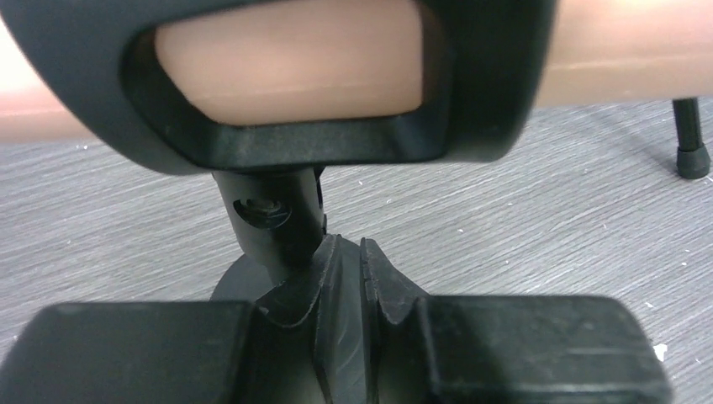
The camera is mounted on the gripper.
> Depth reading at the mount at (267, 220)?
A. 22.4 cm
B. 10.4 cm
B
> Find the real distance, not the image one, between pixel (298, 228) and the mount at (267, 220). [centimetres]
1.0 cm
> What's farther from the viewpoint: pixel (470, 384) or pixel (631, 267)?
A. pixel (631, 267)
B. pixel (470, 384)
A
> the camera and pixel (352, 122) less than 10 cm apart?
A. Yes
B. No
A
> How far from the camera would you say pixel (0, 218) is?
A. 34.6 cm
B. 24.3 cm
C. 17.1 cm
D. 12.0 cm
B
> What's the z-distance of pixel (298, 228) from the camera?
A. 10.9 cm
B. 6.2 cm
A
